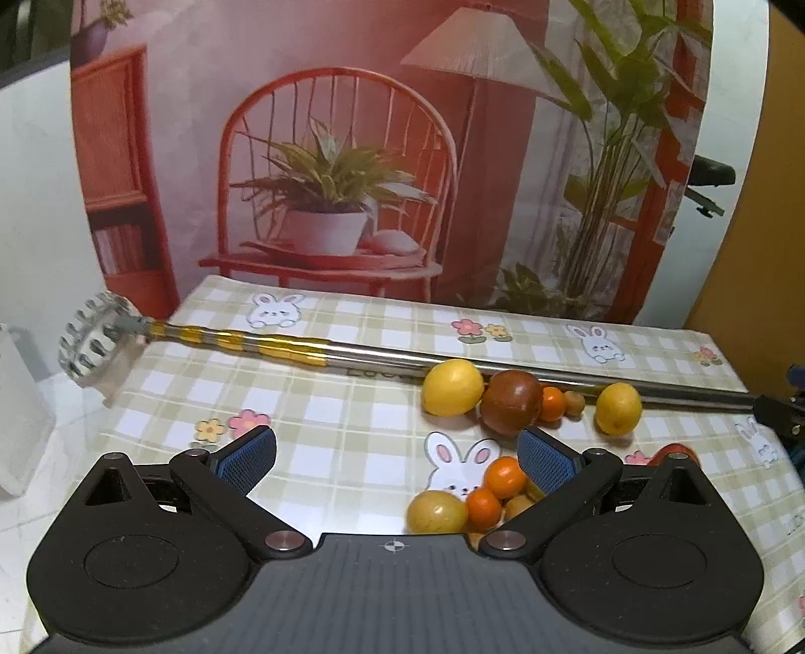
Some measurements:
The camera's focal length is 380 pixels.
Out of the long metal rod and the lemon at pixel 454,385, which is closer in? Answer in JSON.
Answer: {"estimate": "lemon"}
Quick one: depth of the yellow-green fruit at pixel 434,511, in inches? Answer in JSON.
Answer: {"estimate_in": 9.6}
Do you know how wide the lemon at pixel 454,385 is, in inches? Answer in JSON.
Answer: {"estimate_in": 2.3}
